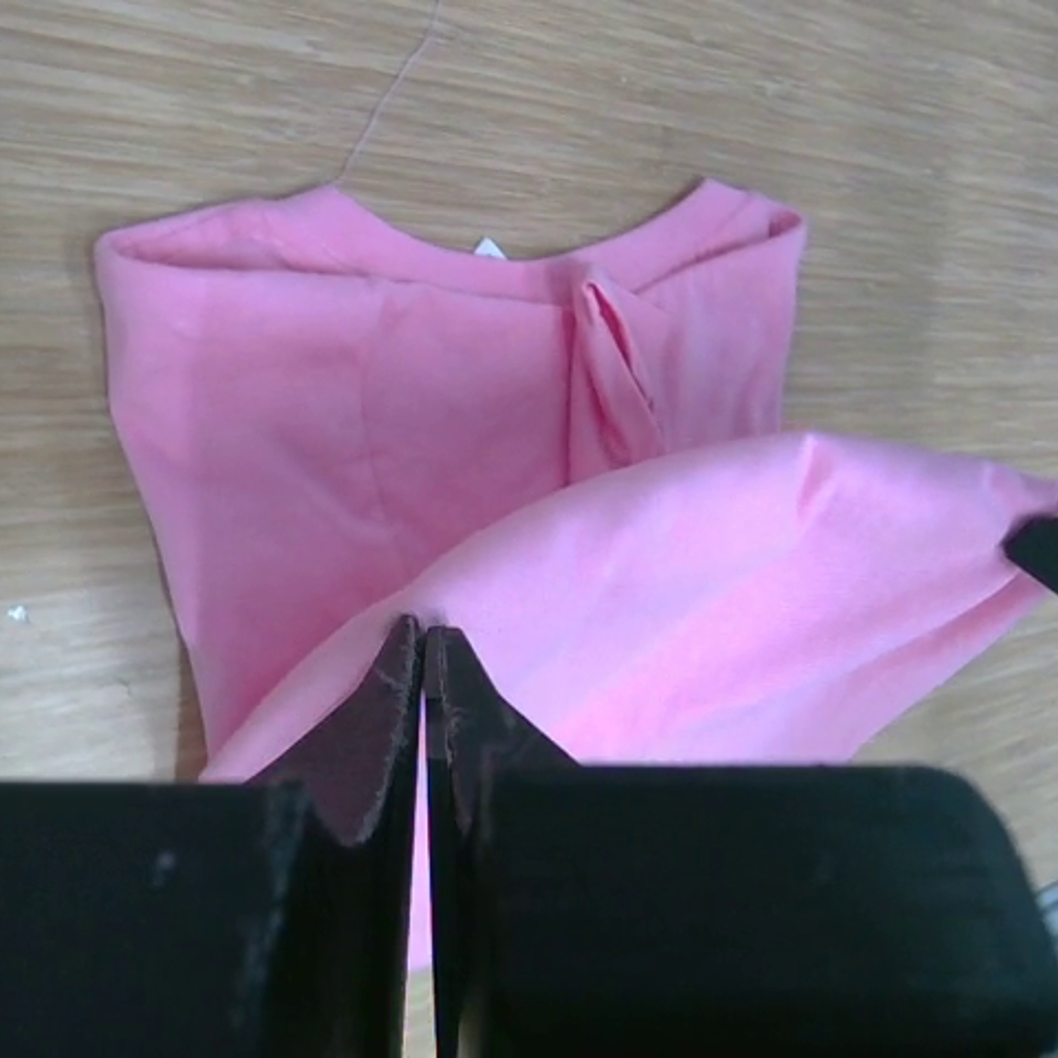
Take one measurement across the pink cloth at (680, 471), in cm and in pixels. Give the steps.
Real span ≈ 23.8 cm
Endpoints: (142, 489), (984, 461)
Span in pixels = √((984 − 142)² + (489 − 461)²) = 842 px
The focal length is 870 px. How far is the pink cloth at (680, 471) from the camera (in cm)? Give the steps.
Distance from the camera = focal length × real span ÷ span in pixels = 870 × 23.8 ÷ 842 = 24.6 cm
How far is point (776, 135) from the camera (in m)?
0.328
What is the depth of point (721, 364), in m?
0.328
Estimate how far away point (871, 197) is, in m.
0.359
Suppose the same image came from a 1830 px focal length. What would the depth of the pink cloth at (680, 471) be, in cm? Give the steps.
Distance from the camera = focal length × real span ÷ span in pixels = 1830 × 23.8 ÷ 842 = 51.7 cm
